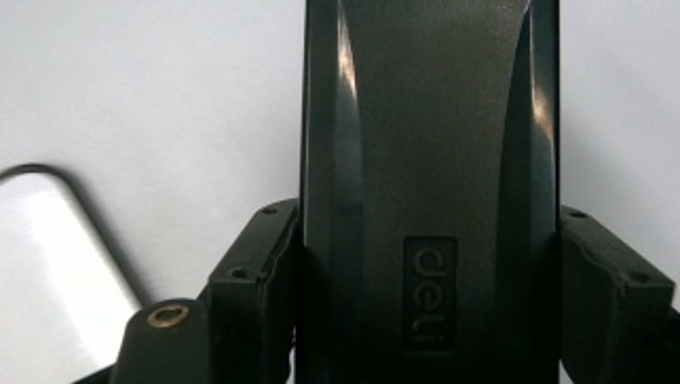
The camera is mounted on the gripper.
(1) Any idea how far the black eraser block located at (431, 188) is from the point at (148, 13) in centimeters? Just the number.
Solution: 16.1
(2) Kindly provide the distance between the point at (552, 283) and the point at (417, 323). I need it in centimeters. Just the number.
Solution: 2.3
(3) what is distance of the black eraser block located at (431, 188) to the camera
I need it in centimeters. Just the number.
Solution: 7.7
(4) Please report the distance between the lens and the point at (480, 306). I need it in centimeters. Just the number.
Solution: 7.3
